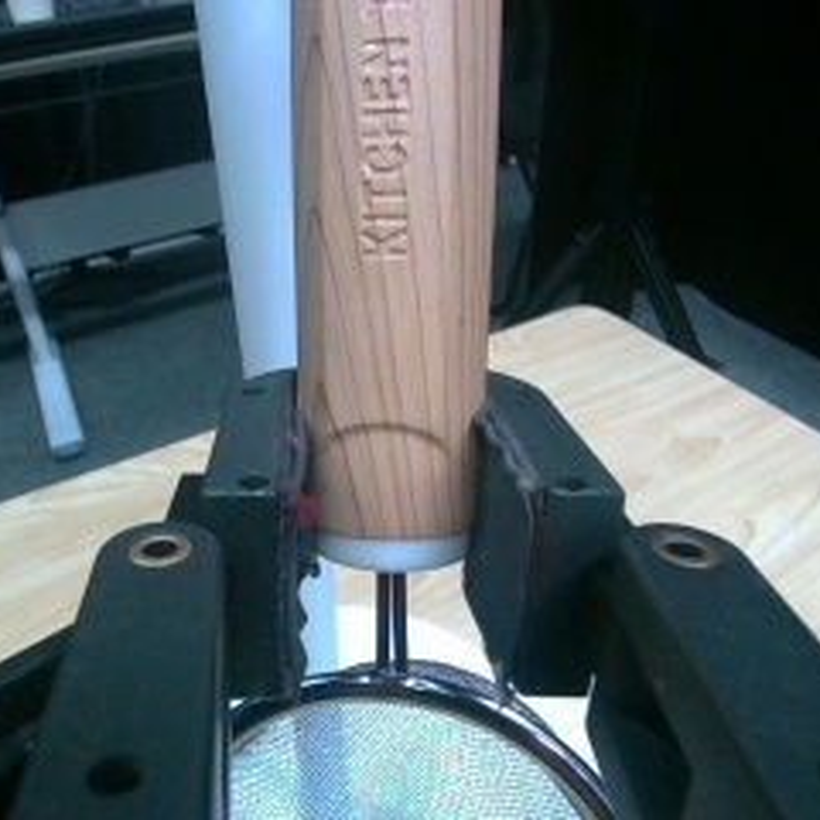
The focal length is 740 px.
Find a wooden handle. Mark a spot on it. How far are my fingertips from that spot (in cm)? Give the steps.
Where the fingertips would meet: at (374, 459), depth ≈ 11.4 cm
Wooden handle: at (398, 59), depth ≈ 8.2 cm
Forward = object depth - fingertip depth = 8.2 - 11.4 = -3.2 cm
Right of the fingertips ≈ 0.0 cm
Down from the fingertips ≈ -4.6 cm
Distance = √(forward² + right² + down²) = √((-3.2)² + 0.0² + (-4.6)²) = 5.6 cm
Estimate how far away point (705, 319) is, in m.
1.682
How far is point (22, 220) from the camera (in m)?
1.541
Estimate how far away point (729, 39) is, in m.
1.232
